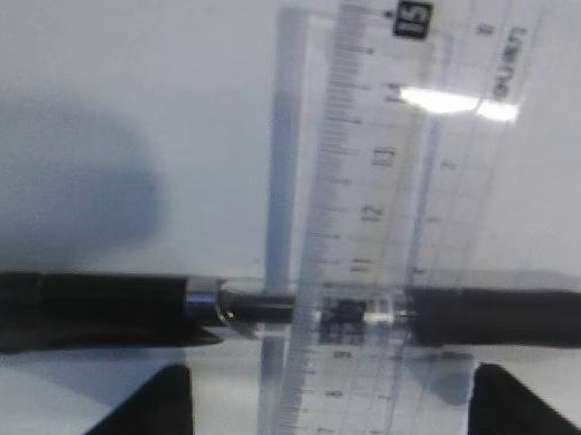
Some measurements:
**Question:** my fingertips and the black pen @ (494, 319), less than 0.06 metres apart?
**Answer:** yes

